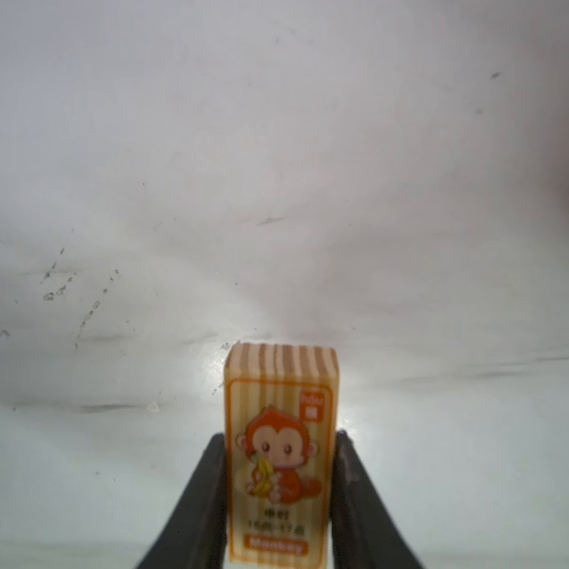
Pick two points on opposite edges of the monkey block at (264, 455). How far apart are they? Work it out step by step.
True size: about 2.8 cm
Opposite edges: (226, 453), (332, 459)
Size in the image = sqrt((332 - 226)^2 + (459 - 453)^2) = 106 px
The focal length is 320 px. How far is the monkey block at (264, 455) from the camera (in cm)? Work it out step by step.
Distance = focal length * true size / size in the image = 320 * 2.8 / 106 = 8.5 cm
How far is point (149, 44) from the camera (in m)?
0.139
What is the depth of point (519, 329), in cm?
14.2
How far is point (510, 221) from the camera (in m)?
0.136
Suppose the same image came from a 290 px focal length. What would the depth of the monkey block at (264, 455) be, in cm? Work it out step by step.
Distance = focal length * true size / size in the image = 290 * 2.8 / 106 = 7.7 cm
